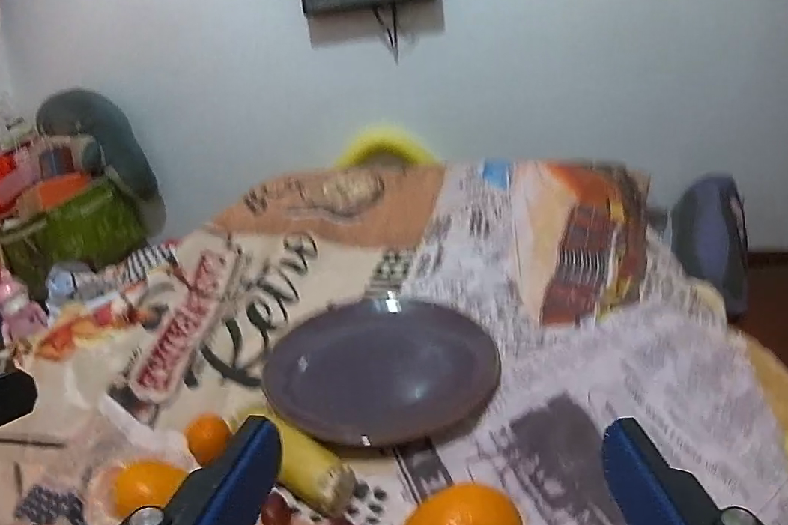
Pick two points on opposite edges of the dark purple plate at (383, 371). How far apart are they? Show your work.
Actual size ≈ 18.8 cm
Edges: (266, 394), (496, 348)
Size in pixels = sqrt((496 - 266)^2 + (394 - 348)^2) = 235 px
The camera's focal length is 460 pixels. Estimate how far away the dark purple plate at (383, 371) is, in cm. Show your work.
Distance = focal length * actual size / size in pixels = 460 * 18.8 / 235 = 36.8 cm
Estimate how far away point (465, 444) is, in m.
0.315
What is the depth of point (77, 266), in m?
0.672
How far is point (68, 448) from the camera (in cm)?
30.0
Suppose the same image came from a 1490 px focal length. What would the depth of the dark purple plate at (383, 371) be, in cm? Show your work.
Distance = focal length * actual size / size in pixels = 1490 * 18.8 / 235 = 119.2 cm
